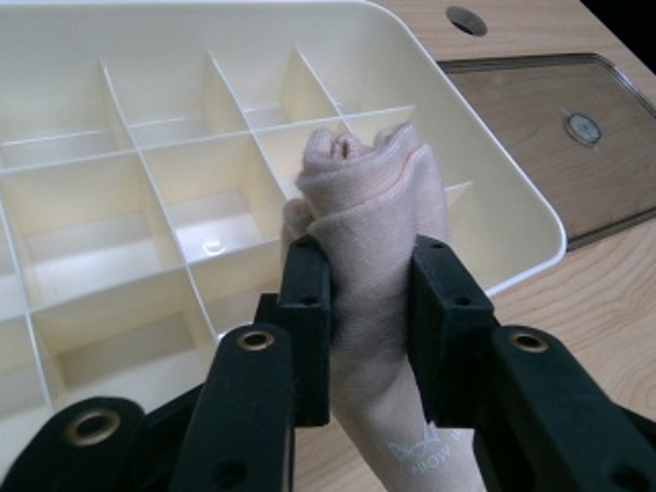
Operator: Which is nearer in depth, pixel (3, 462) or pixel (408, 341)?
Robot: pixel (408, 341)
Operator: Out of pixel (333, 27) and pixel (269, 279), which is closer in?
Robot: pixel (269, 279)
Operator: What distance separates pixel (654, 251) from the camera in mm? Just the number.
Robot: 368
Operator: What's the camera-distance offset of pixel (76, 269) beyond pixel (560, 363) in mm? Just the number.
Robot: 146
